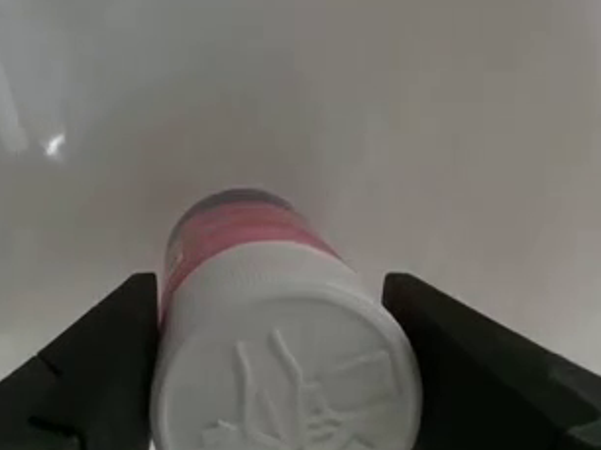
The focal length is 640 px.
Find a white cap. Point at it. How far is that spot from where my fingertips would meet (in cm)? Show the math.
Where the fingertips would meet: at (290, 309), depth: about 10.9 cm
White cap: at (285, 384), depth: about 8.4 cm
Ahead = object depth - fingertip depth = 8.4 - 10.9 = -2.5 cm
Right of the fingertips: about -0.3 cm
Down from the fingertips: about 0.6 cm
Total distance = sqrt(ahead^2 + right^2 + down^2) = sqrt((-2.5)^2 + (-0.3)^2 + 0.6^2) = 2.6 cm
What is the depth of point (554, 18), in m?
0.194
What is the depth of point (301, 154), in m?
0.184
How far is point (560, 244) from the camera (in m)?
0.197
